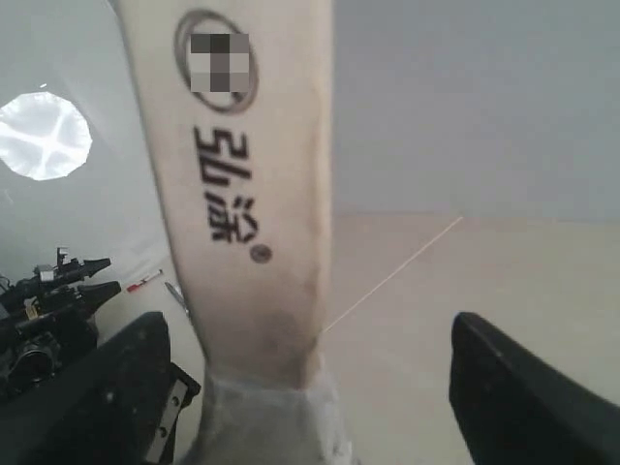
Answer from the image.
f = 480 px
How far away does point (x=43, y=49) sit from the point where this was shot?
The depth is 175.3cm.
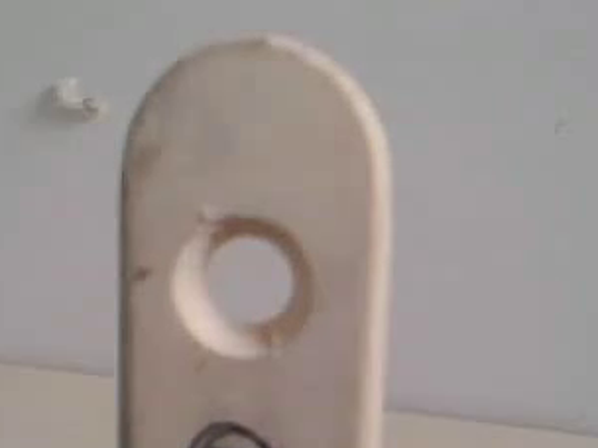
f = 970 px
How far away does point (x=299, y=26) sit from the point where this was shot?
The depth is 33.3cm.
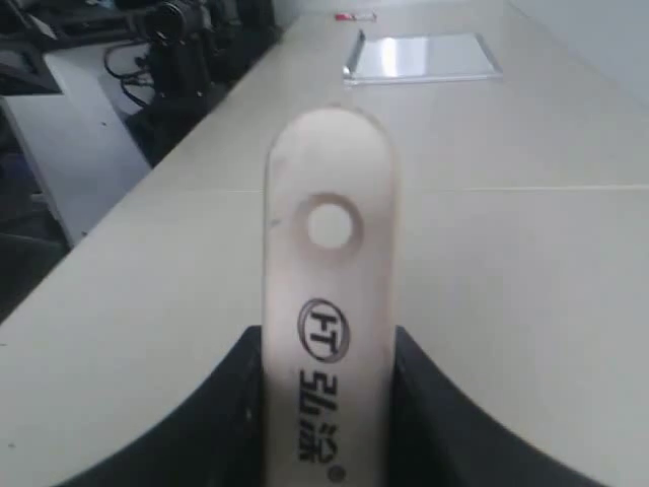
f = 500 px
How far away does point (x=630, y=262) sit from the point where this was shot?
The depth is 44.4cm.
